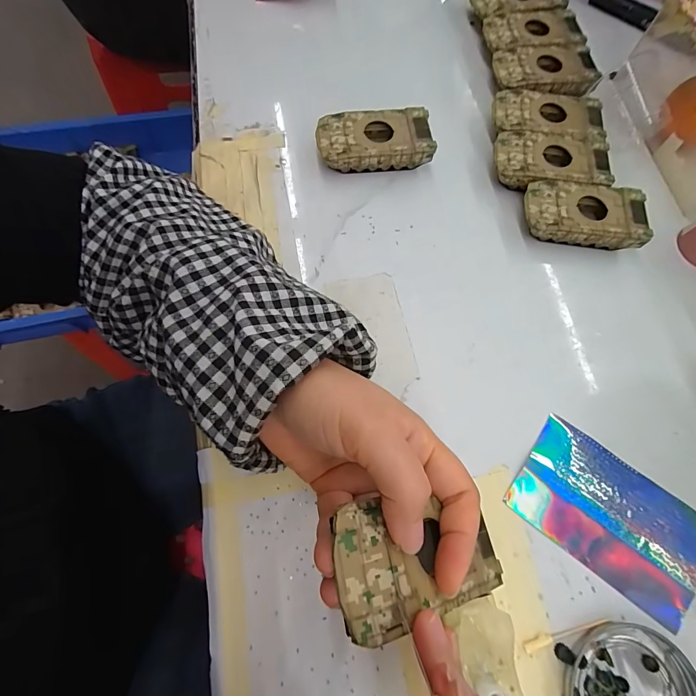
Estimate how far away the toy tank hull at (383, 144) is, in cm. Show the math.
Edge pixels: (317, 149), (435, 141)
Real size: about 10.3 cm
Apparent size = sqrt((435 - 317)^2 + (149 - 141)^2) = 118 px
Focal length: about 370 px
Distance = focal length * real size / apparent size = 370 * 10.3 / 118 = 32.3 cm
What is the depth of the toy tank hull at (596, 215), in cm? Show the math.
Edge pixels: (523, 209), (648, 222)
Real size: about 10.5 cm
Apparent size = sqrt((648 - 523)^2 + (222 - 209)^2) = 126 px
Distance = focal length * real size / apparent size = 370 * 10.5 / 126 = 30.8 cm
